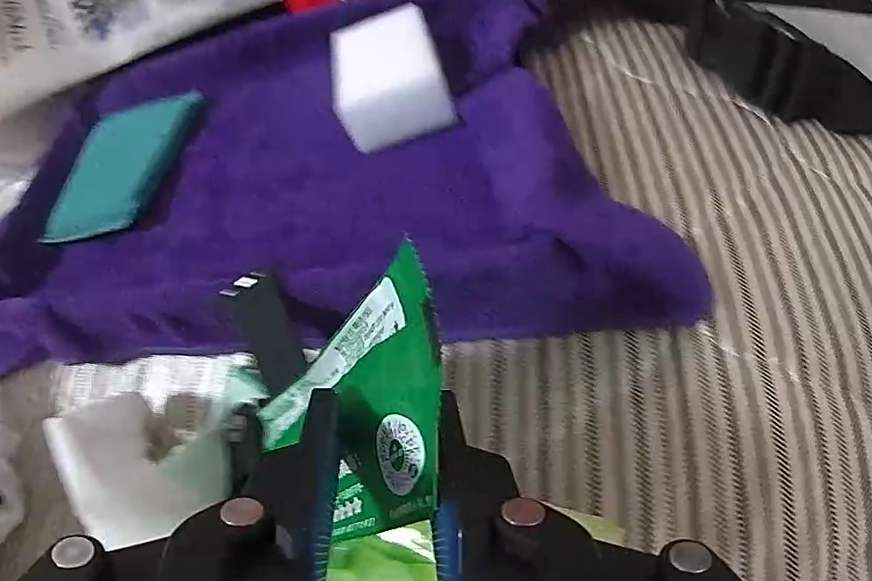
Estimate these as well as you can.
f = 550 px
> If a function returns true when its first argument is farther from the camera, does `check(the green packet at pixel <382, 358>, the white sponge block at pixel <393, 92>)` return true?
no
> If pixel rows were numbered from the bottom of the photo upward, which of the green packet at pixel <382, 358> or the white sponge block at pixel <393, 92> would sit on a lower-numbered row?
the green packet
